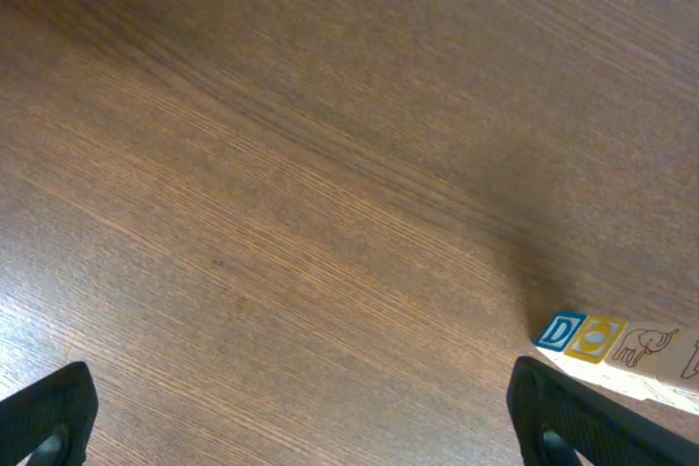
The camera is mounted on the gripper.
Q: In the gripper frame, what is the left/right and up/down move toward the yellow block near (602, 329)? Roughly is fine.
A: right by 0.17 m, down by 0.08 m
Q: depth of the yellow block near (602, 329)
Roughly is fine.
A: 0.24 m
